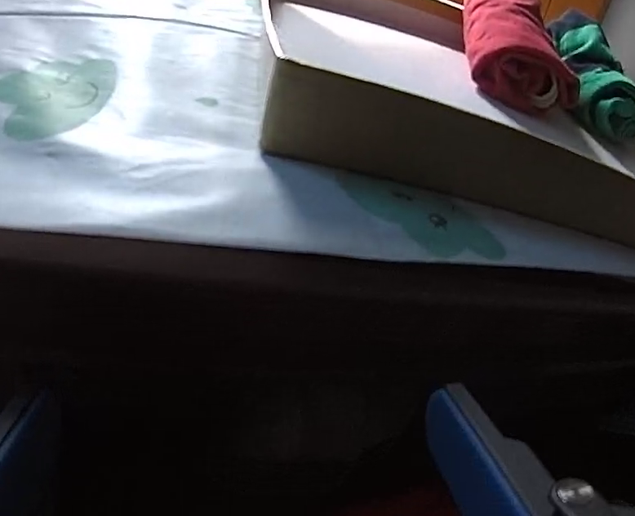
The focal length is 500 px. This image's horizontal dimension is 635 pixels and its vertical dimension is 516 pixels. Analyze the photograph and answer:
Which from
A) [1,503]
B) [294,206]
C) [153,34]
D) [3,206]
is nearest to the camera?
[1,503]

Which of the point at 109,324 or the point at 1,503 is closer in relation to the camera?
the point at 1,503

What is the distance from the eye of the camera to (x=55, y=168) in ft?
0.35

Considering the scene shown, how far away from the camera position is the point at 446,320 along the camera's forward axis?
12.3 cm

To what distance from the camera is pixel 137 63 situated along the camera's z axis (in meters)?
0.17

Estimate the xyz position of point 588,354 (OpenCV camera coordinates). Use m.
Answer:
(0.099, 0.034, 0.159)

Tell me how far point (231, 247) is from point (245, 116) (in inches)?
2.60

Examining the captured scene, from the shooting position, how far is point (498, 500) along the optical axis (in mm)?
78

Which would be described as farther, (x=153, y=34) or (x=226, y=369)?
(x=153, y=34)

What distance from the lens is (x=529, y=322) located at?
0.440ft

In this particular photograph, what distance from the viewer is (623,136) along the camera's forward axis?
290mm

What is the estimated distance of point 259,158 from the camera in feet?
0.44

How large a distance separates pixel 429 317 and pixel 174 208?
0.215ft

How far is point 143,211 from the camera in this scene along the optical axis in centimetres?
10.4

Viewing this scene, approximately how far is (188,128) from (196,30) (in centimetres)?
10.5

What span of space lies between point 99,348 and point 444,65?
267mm

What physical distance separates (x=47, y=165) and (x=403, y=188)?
9.9 centimetres

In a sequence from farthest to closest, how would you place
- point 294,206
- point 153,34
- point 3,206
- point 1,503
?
point 153,34, point 294,206, point 3,206, point 1,503

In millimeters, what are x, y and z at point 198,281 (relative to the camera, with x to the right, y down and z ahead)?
(-24, 5, 99)

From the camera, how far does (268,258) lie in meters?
0.11

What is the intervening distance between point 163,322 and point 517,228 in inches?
4.34

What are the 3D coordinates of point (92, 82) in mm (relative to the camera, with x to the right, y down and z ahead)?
(-73, -59, 147)
